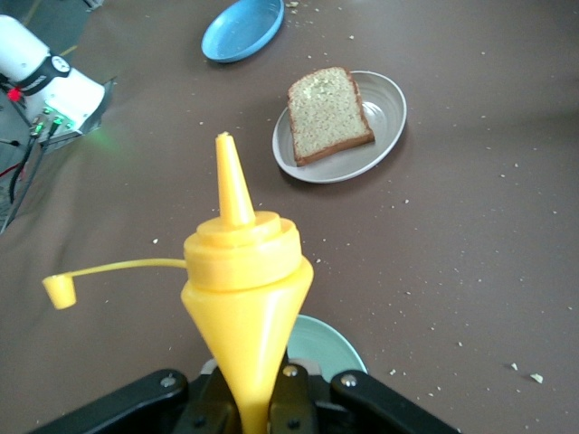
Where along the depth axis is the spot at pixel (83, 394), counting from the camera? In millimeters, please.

approx. 499 mm

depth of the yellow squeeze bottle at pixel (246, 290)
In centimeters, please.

approx. 10.5 cm

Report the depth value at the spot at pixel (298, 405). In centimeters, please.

approx. 9.4 cm

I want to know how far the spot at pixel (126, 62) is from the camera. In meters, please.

approx. 0.962 m

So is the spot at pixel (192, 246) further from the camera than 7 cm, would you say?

yes

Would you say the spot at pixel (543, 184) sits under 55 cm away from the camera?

yes

